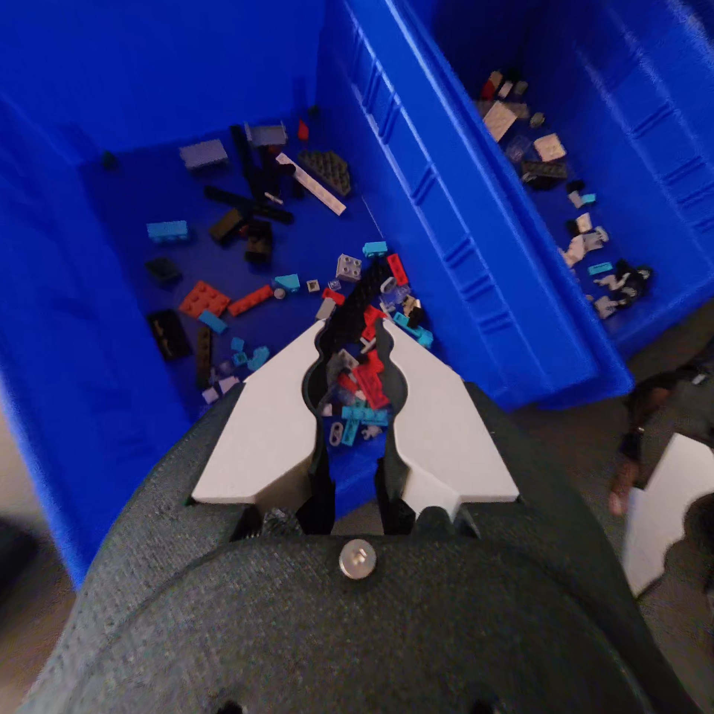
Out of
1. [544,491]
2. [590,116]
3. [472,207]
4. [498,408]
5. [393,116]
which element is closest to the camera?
[544,491]

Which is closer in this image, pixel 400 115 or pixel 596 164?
pixel 400 115

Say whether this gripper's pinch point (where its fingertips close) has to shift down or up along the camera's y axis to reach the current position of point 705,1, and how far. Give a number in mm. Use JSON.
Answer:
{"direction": "up", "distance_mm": 352}

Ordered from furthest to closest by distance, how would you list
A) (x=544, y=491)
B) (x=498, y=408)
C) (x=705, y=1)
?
(x=705, y=1)
(x=498, y=408)
(x=544, y=491)

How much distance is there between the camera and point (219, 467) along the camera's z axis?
2.74 inches

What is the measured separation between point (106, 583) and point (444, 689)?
2.18 inches

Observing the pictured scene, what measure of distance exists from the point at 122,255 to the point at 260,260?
9.1cm

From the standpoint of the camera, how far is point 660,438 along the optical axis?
183mm

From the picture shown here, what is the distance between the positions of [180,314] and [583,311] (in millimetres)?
238

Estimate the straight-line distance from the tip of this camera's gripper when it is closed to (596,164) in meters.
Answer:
0.30

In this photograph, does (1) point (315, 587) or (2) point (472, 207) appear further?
(2) point (472, 207)

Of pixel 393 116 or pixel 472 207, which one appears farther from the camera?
pixel 393 116

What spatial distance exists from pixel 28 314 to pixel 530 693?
179mm

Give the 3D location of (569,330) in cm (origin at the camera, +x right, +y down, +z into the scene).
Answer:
(9.9, -1.3, 14.0)

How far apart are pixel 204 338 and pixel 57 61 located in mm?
163

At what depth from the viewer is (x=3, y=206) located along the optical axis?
128mm

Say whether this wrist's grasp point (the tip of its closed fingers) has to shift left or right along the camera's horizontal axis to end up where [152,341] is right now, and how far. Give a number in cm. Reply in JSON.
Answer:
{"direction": "left", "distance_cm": 13.3}

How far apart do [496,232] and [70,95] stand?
25.5cm

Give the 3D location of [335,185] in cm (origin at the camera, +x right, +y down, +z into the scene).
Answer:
(-1.7, -13.6, 23.6)

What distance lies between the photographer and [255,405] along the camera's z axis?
87mm

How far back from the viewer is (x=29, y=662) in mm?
162

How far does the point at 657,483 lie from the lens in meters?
0.18

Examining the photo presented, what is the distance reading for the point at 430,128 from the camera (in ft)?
0.53

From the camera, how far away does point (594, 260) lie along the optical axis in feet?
0.93

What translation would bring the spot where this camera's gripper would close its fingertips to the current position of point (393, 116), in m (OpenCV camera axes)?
(0.022, -0.128, 0.026)

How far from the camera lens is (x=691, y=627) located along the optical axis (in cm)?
24.7

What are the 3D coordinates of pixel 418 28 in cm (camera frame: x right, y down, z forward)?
(3.2, -17.0, 15.5)
